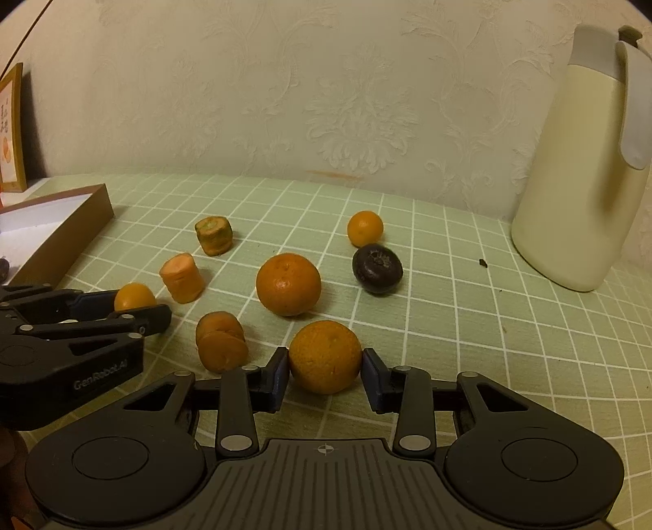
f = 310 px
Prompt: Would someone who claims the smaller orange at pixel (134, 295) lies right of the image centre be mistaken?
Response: Yes

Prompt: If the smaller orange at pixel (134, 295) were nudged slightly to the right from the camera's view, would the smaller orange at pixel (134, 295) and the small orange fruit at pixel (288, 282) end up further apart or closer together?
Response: Closer together

